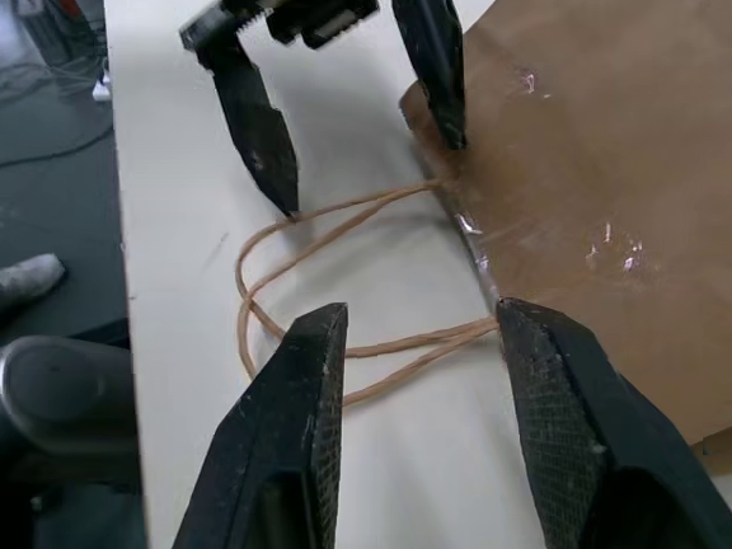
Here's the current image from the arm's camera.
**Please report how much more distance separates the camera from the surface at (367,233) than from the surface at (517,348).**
13.2 cm, approximately.

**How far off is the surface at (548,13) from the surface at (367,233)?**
They're about 11.3 cm apart.

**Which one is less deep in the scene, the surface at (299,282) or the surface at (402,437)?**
The nearer one is the surface at (402,437).

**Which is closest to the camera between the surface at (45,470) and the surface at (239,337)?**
The surface at (239,337) is the nearer one.

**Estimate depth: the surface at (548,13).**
19.3 cm.

